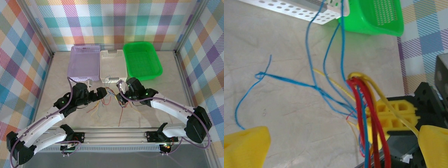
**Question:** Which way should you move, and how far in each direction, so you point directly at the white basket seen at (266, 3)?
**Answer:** 5.2 in to the left, 3.0 in up

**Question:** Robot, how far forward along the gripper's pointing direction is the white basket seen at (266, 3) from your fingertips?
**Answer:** roughly 8.4 in

